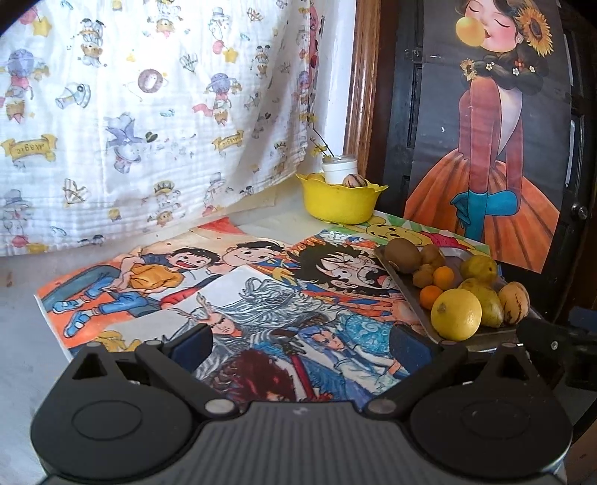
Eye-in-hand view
Question: Now determine: the big yellow lemon near (456, 314) or the yellow bowl near (338, 202), which is farther from the camera?
a: the big yellow lemon b: the yellow bowl
Answer: b: the yellow bowl

Question: If I'm looking through this camera, how far away is the kiwi near (403, 254)?
a: 9.8 inches b: 6.1 inches c: 15.8 inches
Answer: c: 15.8 inches

Question: How far would I have to move to get from the surface at (465, 179) to the printed cloth near (149, 112) in a straight line?
a: 25.3 inches b: 17.9 inches c: 35.8 inches d: 50.7 inches
Answer: c: 35.8 inches

Question: Is the gap between the camera and the steel tray near (481, 334) smaller than 5 inches?
a: No b: Yes
Answer: a: No

Question: Is the striped melon near (514, 302) more than 25 inches from where the picture was taken?
a: Yes b: No
Answer: b: No

Question: Depth to the printed cloth near (149, 112), please.
a: 3.4 inches b: 1.9 inches c: 6.0 inches d: 10.7 inches
Answer: d: 10.7 inches

Question: What's the z-distance of the surface at (465, 179) from the camera?
a: 45.7 inches b: 31.1 inches
Answer: b: 31.1 inches

Question: Seen from the camera, which is farther off, the surface at (315, 137) or the surface at (197, 86)?
a: the surface at (315, 137) b: the surface at (197, 86)
Answer: a: the surface at (315, 137)

